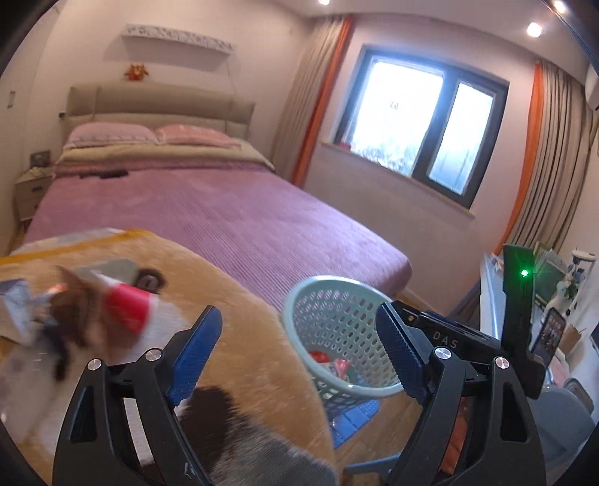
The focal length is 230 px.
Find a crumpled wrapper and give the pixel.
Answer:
(17,310)

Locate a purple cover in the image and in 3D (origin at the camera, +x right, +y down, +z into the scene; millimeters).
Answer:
[210, 209], at (-394, -164, 946)

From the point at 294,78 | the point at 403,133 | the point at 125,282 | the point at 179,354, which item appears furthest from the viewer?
the point at 294,78

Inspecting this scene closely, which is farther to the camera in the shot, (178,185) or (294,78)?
(294,78)

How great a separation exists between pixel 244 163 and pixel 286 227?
3.185ft

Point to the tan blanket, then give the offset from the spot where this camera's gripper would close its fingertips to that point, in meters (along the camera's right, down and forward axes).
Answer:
[232, 299], offset (-0.089, 0.034, 0.160)

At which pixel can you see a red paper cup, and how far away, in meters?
(127, 308), 0.167 meters

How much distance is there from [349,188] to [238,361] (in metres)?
2.097

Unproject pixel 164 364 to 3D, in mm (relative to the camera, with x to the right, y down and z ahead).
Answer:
(-48, 42, 64)

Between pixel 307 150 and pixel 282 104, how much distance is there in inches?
31.02

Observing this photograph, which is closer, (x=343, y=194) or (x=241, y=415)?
(x=241, y=415)

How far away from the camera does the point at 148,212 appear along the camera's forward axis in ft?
2.495

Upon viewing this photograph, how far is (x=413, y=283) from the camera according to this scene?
1.821m

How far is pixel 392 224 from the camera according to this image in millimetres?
1889

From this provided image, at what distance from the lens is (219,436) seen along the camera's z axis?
14.2cm

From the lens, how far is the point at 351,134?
2.164 metres

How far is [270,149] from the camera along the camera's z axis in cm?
267.0

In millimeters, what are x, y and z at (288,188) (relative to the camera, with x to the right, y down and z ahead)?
(-89, -430, 1638)

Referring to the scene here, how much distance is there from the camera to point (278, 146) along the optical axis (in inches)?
100.25

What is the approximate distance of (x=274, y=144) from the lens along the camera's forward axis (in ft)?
8.567

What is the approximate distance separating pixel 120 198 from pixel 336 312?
3.263ft
